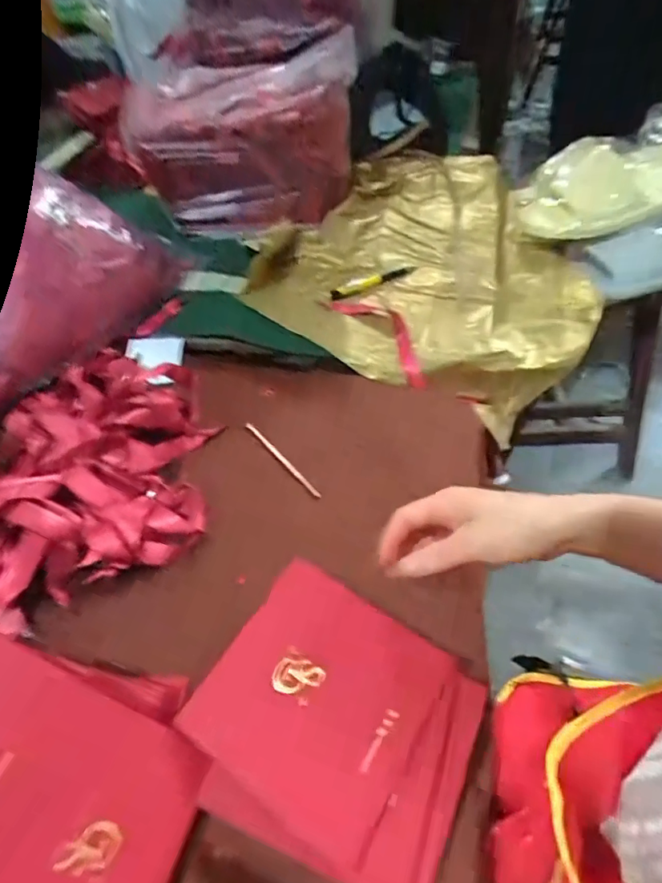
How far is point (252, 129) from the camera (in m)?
0.62
